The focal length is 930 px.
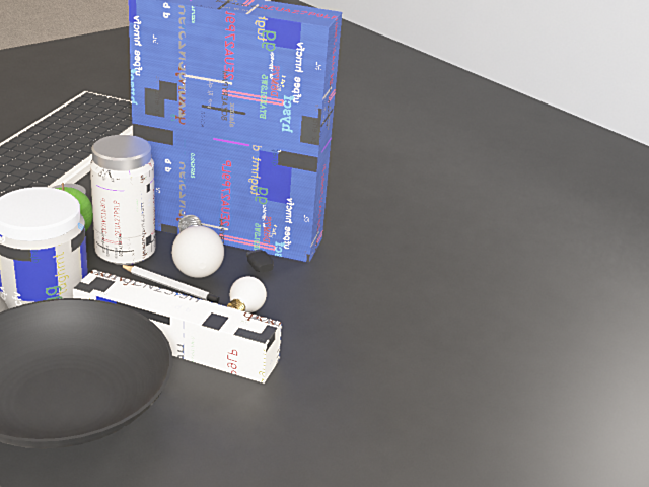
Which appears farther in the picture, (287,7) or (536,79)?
(536,79)

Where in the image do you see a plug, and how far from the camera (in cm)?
(260, 260), 100.6 cm

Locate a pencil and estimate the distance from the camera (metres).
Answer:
(172, 284), 0.965 metres

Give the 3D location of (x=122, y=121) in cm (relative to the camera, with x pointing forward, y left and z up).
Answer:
(127.4, 27.8, 16.8)

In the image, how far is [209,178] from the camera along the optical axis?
101.3 centimetres

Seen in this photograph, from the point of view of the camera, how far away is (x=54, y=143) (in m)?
1.20

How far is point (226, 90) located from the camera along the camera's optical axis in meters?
0.96

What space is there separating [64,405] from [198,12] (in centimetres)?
40.1

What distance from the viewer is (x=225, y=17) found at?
3.008 feet

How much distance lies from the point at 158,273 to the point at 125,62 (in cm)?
62.9

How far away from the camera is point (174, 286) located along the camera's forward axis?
964 millimetres

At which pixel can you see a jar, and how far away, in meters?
(37,246), 0.853 meters

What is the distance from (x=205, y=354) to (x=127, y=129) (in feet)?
1.65

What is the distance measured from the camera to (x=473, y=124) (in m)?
1.40

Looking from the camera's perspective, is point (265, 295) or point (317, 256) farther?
point (317, 256)

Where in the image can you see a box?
[237,116]

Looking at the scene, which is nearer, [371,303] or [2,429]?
[2,429]

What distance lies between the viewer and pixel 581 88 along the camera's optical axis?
1.44 m

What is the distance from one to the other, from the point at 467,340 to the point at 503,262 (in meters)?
0.17

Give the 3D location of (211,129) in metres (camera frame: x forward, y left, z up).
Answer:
(0.982, 0.119, 0.121)

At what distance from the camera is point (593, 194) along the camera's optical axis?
1.23 meters
